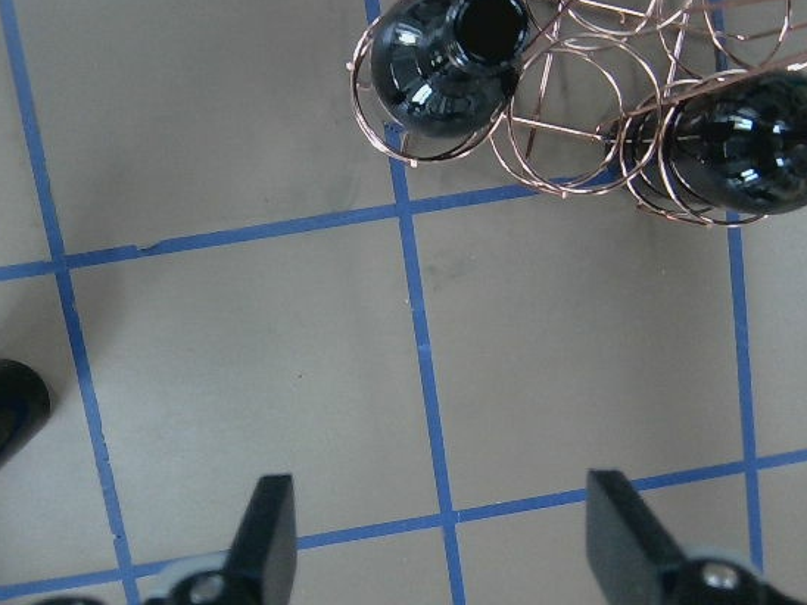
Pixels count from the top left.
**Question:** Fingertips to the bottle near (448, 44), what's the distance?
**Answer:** 149 mm

